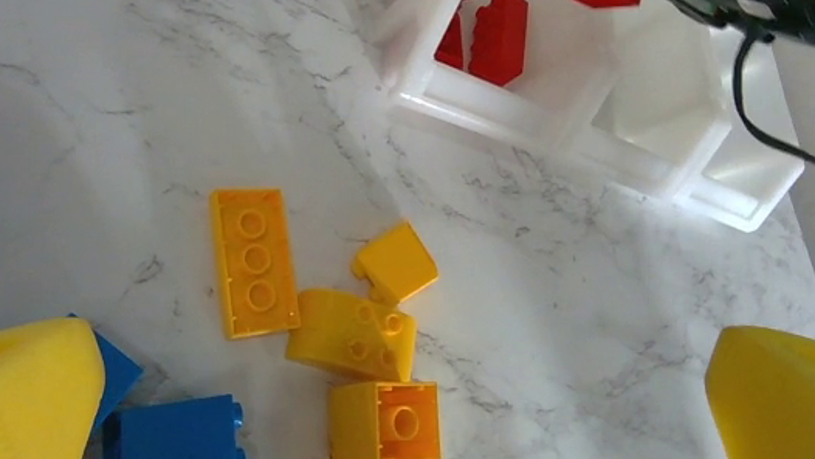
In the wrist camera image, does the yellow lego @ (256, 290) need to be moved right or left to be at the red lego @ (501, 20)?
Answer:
right
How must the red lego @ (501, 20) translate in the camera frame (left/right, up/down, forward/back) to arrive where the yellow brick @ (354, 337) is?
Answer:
8.6 cm left / 16.9 cm down / 12.3 cm back
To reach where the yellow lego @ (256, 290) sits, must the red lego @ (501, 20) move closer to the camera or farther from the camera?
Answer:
closer
